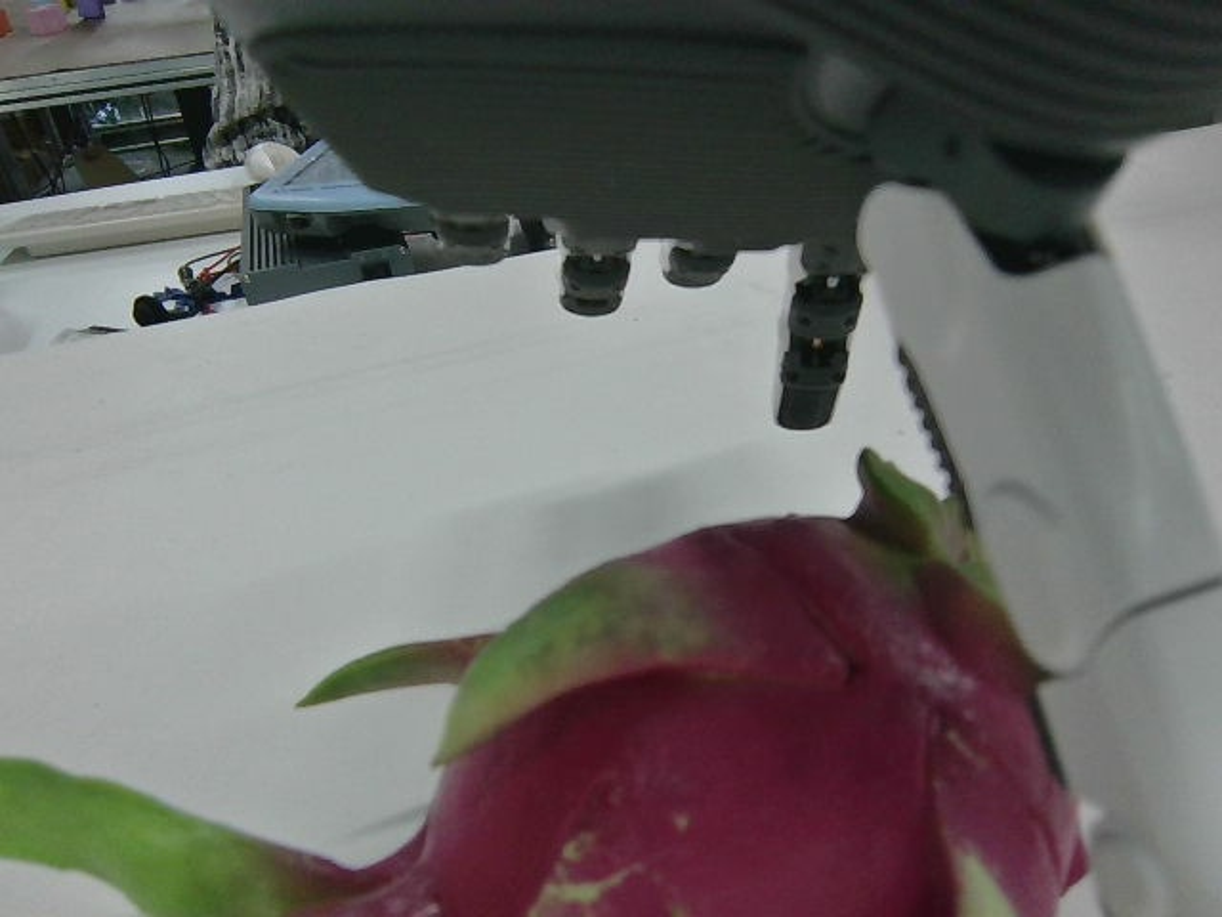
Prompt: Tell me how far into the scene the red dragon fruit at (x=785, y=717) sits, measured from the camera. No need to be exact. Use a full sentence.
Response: From the viewpoint of this photo, the red dragon fruit at (x=785, y=717) is 11 cm away.

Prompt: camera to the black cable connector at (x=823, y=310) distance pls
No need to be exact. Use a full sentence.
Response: The distance from the camera to the black cable connector at (x=823, y=310) is 18 cm.

